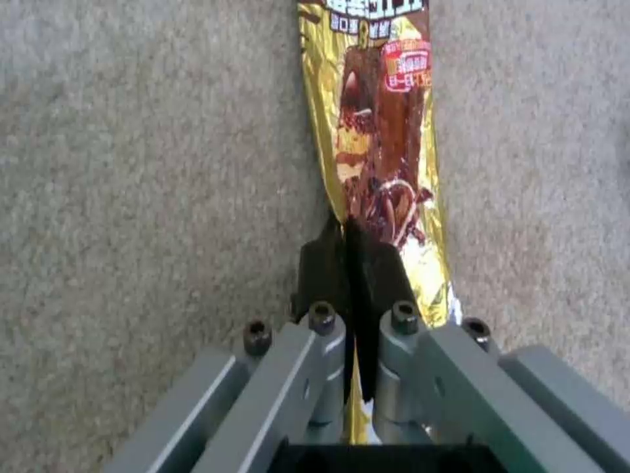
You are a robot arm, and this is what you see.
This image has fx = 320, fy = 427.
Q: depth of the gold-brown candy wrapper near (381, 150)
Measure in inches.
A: 5.8 in
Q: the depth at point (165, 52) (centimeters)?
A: 12.7 cm
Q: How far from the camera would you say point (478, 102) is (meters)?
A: 0.187 m
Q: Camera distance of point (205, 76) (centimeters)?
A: 13.1 cm
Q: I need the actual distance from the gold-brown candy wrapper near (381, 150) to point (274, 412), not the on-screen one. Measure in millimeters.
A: 109 mm
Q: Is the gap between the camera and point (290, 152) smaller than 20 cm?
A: yes
